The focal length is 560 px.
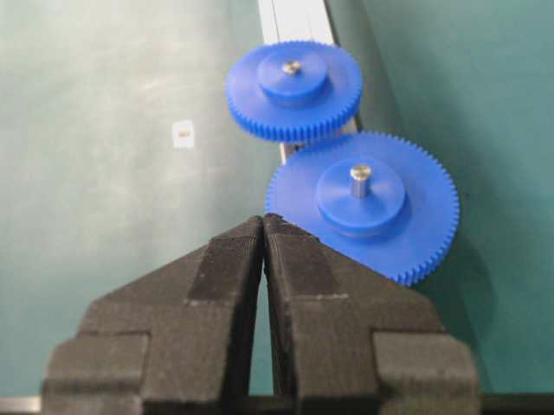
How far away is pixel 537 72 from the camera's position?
1.527 feet

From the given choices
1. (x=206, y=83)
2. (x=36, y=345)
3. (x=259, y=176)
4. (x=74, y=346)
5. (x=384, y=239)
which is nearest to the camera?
(x=74, y=346)

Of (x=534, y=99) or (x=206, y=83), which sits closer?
(x=534, y=99)

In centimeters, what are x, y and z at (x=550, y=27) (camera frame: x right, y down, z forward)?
(24.4, -16.7, 49.6)

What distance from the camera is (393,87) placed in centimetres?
47.0

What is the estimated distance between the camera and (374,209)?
0.331 m

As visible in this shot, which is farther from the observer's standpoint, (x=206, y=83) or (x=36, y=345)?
(x=206, y=83)

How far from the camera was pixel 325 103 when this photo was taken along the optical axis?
36.8cm

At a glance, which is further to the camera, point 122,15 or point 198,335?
point 122,15

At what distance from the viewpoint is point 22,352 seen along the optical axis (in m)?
0.363

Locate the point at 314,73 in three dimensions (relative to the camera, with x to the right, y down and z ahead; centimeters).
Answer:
(2.7, -9.5, 37.4)

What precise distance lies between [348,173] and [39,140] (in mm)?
276

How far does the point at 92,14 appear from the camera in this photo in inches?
22.41

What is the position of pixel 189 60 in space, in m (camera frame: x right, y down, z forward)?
(-0.077, -0.141, 0.513)

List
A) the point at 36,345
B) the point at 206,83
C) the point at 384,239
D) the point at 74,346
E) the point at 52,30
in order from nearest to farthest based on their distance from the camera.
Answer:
the point at 74,346
the point at 384,239
the point at 36,345
the point at 206,83
the point at 52,30

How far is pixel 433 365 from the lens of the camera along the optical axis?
7.2 cm

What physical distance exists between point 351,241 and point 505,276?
0.365ft

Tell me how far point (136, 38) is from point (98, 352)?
1.692 ft

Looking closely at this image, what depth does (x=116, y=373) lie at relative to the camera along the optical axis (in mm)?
70

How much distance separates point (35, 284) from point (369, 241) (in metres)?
0.233

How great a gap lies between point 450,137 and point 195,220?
0.673 feet

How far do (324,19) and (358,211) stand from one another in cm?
25.5

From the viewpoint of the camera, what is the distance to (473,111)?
44.7 centimetres
